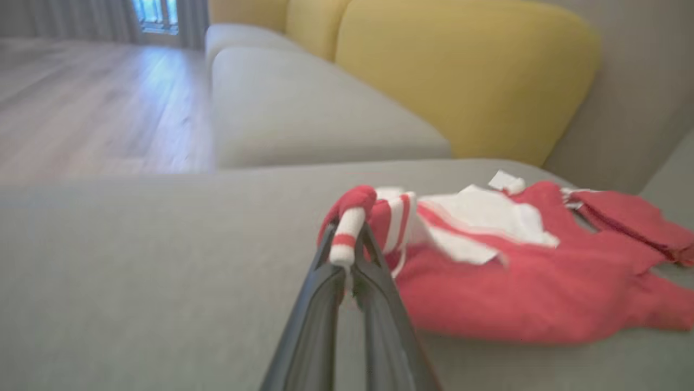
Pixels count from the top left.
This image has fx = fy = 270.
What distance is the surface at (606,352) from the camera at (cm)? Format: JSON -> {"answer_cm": 19.3}
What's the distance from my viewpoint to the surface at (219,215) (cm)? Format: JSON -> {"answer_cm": 23.7}
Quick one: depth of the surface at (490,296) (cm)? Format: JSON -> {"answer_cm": 15.8}
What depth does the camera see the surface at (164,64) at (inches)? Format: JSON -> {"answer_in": 81.9}
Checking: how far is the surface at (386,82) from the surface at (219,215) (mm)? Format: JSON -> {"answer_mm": 946}
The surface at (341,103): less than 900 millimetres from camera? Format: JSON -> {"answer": true}
